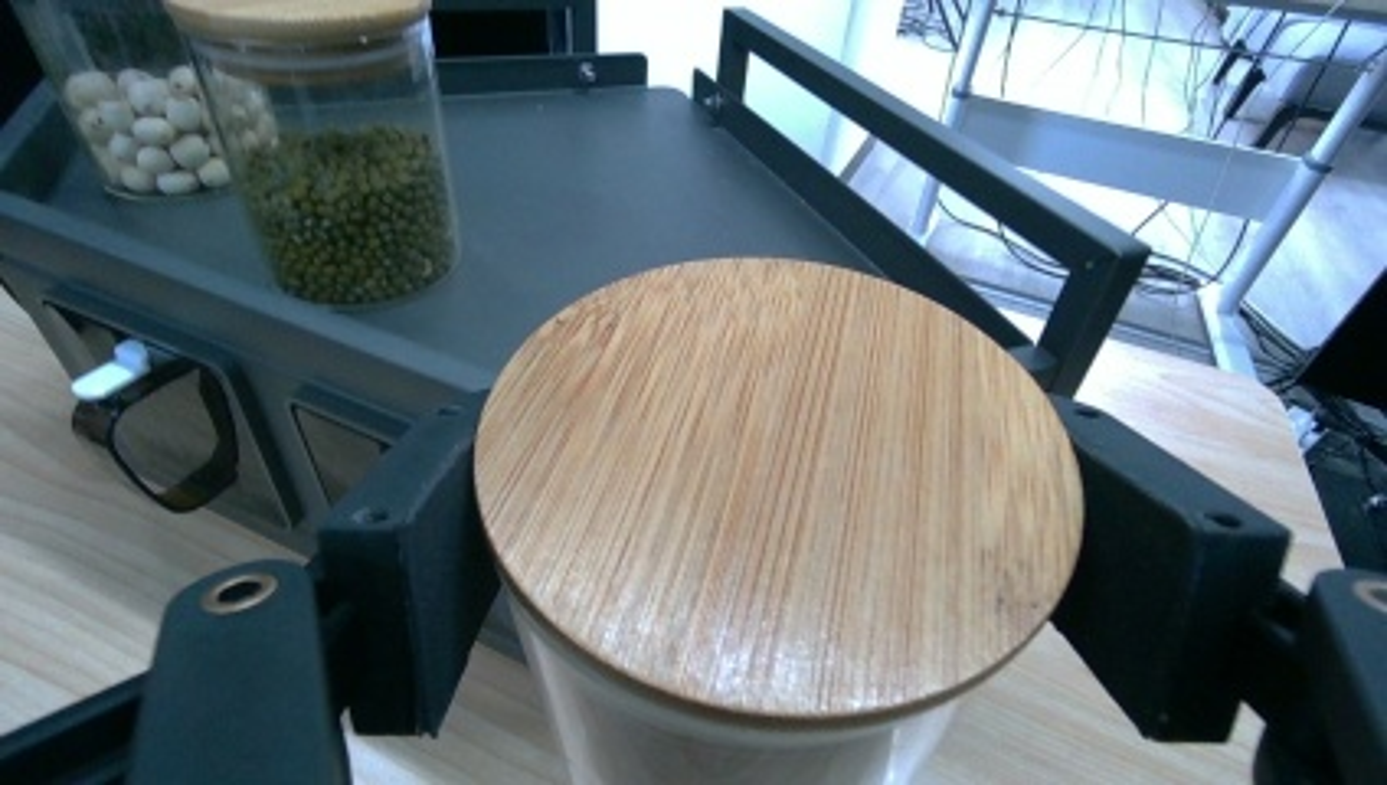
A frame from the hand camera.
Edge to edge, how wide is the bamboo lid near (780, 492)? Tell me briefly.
The bamboo lid near (780, 492) measures 0.062 meters across.
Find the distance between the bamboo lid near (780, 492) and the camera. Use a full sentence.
The image puts the bamboo lid near (780, 492) at a depth of 0.072 meters.
